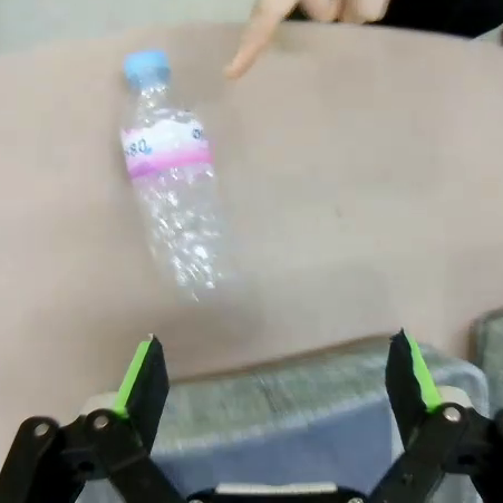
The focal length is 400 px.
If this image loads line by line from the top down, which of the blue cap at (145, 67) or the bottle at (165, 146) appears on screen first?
the blue cap
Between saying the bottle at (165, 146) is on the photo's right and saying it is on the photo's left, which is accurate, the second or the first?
the second
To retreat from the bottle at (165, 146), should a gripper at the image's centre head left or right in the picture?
right
